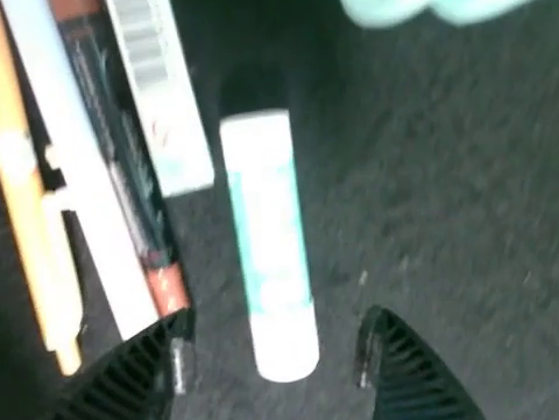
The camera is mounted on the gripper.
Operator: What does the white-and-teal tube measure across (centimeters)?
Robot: 2.1 centimetres
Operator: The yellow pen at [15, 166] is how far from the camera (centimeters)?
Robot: 15.9 centimetres
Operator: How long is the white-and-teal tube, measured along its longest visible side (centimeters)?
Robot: 9.3 centimetres
